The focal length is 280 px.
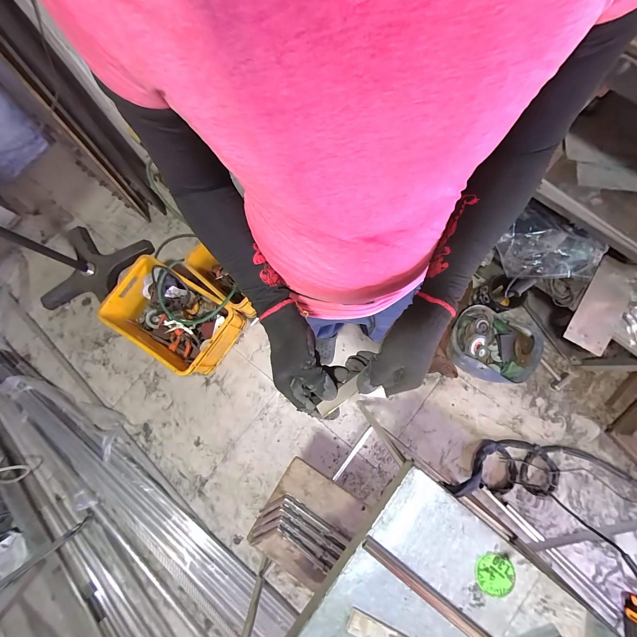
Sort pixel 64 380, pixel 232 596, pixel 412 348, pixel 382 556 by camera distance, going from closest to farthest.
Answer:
1. pixel 412 348
2. pixel 382 556
3. pixel 232 596
4. pixel 64 380

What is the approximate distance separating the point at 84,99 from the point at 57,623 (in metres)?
2.23

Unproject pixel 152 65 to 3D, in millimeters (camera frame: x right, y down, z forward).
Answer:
(-112, -170, 185)

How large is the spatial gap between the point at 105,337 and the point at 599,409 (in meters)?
2.61

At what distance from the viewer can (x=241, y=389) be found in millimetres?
1434

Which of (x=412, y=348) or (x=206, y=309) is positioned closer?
(x=412, y=348)

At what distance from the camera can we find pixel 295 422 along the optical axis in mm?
1389

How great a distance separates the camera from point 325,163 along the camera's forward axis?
0.741 ft

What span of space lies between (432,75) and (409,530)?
631 millimetres

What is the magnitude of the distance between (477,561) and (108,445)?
157.6 cm

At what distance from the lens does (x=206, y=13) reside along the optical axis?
151 millimetres

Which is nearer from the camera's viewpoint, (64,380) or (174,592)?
(174,592)

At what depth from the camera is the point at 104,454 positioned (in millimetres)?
1316

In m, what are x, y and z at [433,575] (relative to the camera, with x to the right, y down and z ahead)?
(0.201, 0.449, 0.480)

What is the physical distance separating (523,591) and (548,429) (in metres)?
1.17

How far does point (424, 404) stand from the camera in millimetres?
1372

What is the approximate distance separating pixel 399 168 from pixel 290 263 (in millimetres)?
194

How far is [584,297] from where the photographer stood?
1.04 metres

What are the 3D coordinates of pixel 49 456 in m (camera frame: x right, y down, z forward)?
(-1.394, 0.713, 1.426)

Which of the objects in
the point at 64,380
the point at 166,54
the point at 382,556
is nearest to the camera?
the point at 166,54

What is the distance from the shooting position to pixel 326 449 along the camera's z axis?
4.450ft

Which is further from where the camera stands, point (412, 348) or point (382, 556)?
point (382, 556)

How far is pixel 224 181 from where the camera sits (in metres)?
0.40
